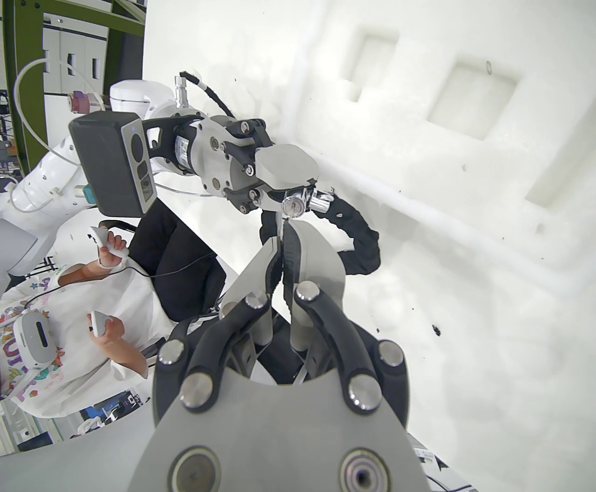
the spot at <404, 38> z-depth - 169 millimeters.
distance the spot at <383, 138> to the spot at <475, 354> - 266 millimeters.
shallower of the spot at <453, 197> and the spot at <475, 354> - The spot at <453, 197>.
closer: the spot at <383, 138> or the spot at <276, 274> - The spot at <276, 274>.
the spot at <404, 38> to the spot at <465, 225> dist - 165 millimeters.
